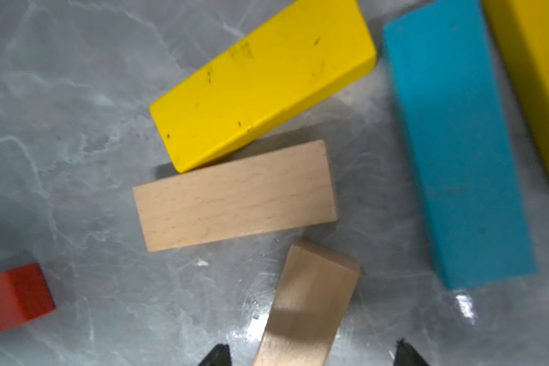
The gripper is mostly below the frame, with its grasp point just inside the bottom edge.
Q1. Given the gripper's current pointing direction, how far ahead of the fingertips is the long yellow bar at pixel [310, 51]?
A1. 1.7 in ahead.

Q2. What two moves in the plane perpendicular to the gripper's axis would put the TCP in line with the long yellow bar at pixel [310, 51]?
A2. The gripper should go 0.1 in right and 3.9 in up.

